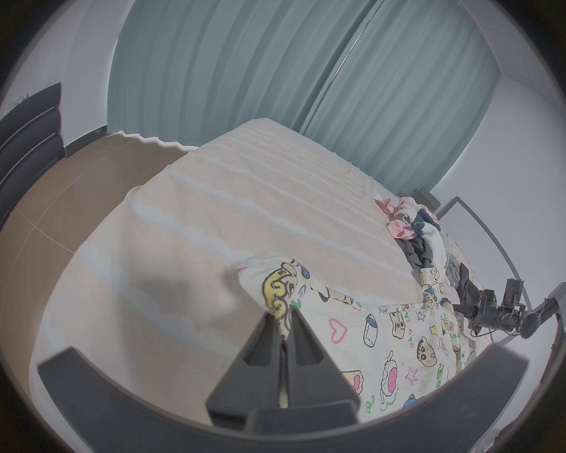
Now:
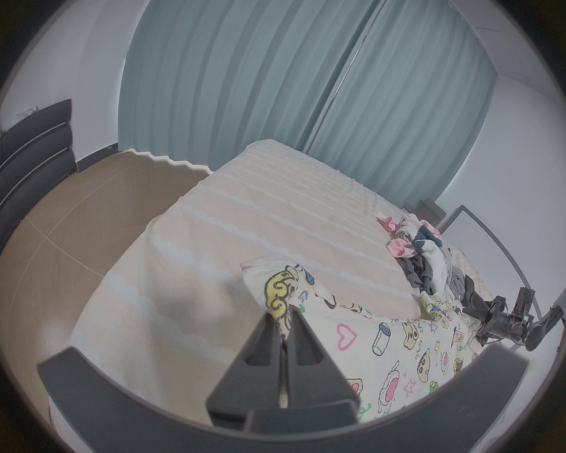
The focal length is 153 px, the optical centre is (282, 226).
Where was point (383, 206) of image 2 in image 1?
[380, 190]
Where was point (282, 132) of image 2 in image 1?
[278, 112]
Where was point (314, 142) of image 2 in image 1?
[310, 124]
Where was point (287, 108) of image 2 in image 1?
[284, 87]
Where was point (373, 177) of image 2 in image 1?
[371, 162]
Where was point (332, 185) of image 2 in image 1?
[330, 165]
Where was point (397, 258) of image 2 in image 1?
[397, 239]
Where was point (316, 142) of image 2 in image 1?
[312, 124]
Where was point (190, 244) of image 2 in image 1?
[176, 209]
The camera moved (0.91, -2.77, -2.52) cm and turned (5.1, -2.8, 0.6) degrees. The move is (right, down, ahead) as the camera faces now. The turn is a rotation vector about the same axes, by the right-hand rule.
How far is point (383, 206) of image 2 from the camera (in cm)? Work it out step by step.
Match in image 1: (380, 190)
Lens distortion: too large to triangulate
Depth by eye ≈ 81.8 cm
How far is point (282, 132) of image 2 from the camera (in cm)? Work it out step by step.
Match in image 1: (278, 112)
Lens distortion: too large to triangulate
Depth by eye ≈ 98.5 cm
